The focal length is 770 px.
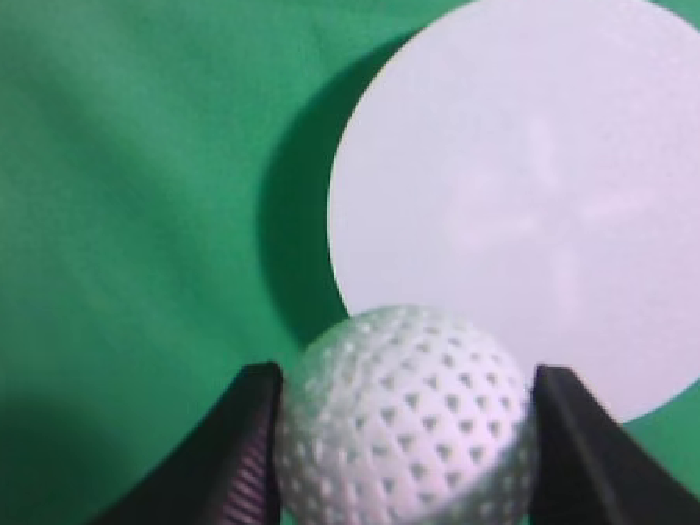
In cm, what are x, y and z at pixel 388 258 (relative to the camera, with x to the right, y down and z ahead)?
(1.0, -0.1, 20.4)

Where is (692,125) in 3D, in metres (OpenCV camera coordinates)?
(0.089, -0.035, 0.194)

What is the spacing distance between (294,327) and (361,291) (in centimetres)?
2.6

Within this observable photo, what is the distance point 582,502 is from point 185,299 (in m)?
0.156

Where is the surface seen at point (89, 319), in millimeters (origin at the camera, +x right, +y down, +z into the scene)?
(-74, 16, 228)

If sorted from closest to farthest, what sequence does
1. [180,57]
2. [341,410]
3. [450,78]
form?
[341,410] → [450,78] → [180,57]

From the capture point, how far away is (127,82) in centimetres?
21.9

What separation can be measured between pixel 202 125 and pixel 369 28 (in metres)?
0.054

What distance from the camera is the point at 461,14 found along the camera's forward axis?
7.56 inches

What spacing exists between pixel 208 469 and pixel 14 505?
0.177 meters

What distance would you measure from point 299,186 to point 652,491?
0.486ft

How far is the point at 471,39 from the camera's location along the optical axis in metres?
0.193

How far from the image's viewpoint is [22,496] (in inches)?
9.35

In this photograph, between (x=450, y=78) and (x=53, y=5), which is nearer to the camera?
(x=450, y=78)

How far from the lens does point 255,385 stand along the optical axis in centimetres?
11.0

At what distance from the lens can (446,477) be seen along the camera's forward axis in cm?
9.6

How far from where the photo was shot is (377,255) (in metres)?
0.204

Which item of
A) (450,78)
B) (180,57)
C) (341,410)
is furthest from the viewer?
(180,57)

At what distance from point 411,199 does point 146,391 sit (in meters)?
0.096

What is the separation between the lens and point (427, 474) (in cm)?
9.6

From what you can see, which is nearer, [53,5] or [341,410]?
[341,410]

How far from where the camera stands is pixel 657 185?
0.647 feet

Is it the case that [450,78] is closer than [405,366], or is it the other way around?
[405,366]
